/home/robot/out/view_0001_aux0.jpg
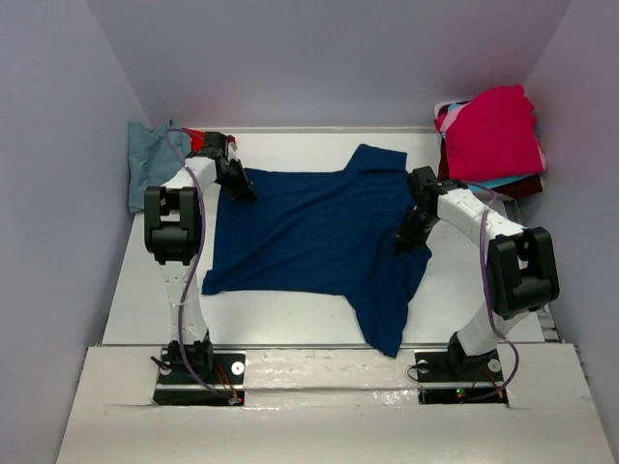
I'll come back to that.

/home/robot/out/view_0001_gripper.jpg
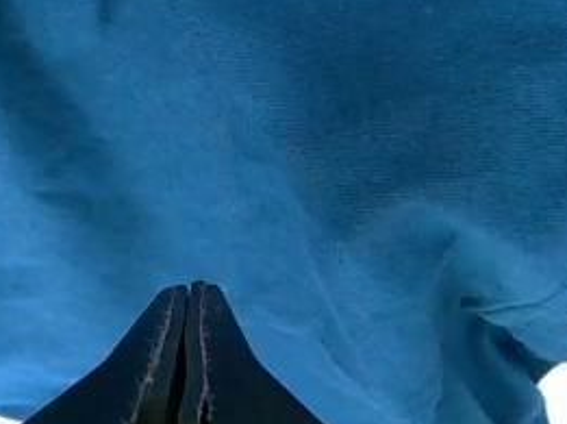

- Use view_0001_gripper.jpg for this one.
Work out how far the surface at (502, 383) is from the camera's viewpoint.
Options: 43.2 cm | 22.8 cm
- 22.8 cm
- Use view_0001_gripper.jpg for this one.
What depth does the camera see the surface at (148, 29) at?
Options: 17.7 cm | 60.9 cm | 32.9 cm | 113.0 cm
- 17.7 cm
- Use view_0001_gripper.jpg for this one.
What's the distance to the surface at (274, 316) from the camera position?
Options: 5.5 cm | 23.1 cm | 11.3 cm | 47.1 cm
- 23.1 cm
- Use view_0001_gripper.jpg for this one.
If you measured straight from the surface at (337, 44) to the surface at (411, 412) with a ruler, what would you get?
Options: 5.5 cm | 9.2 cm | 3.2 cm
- 9.2 cm
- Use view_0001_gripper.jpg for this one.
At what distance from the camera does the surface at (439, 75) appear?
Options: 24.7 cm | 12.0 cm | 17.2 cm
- 17.2 cm
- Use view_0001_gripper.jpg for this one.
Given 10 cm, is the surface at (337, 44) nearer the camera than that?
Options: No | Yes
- No
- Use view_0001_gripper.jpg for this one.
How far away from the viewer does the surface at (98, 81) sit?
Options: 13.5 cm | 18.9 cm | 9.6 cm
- 18.9 cm
